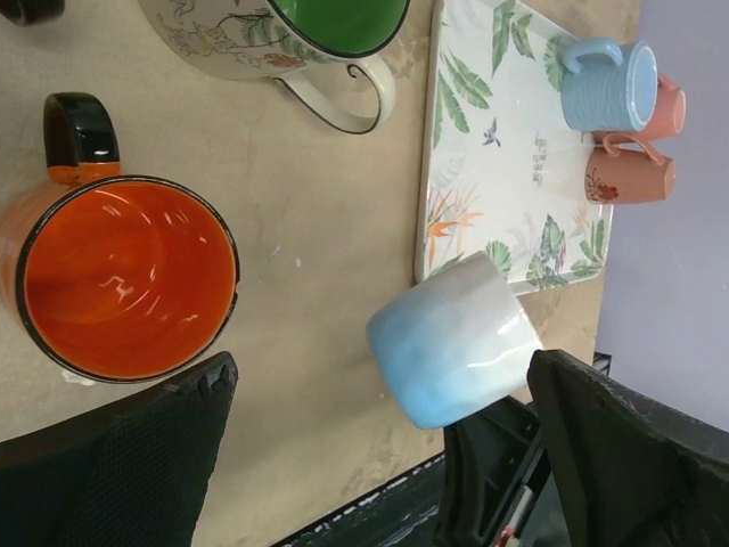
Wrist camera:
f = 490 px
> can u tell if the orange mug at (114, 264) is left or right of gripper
Left.
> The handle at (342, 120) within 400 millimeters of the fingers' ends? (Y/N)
Y.
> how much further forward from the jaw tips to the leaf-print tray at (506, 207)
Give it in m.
0.350 meters.
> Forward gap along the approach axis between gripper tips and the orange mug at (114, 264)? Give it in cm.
10.4 centimeters.
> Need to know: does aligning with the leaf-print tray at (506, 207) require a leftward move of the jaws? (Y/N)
N.
